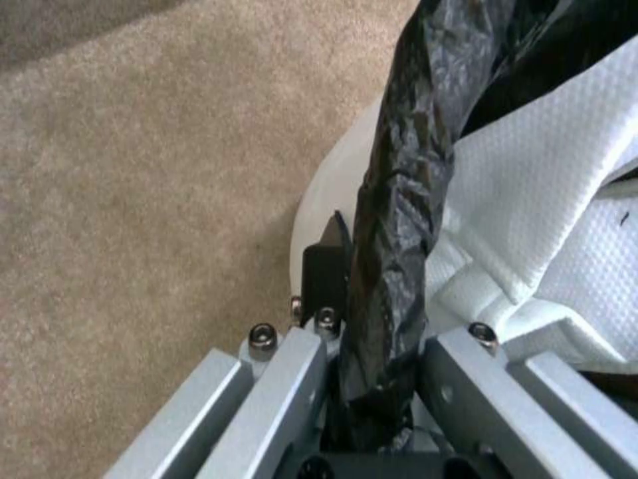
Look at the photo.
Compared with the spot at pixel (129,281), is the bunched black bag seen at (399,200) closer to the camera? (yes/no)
yes

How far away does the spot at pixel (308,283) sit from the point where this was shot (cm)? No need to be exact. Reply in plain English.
11 cm or so.

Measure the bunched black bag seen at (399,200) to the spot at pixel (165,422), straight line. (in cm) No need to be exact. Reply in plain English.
Around 7 cm.

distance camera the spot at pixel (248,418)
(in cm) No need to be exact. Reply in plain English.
7 cm from the camera.

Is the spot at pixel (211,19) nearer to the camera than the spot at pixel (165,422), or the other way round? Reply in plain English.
The spot at pixel (165,422), by the look of it.

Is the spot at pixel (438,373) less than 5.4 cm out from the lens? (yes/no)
no

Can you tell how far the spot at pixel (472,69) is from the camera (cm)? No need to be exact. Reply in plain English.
That's 8 cm.

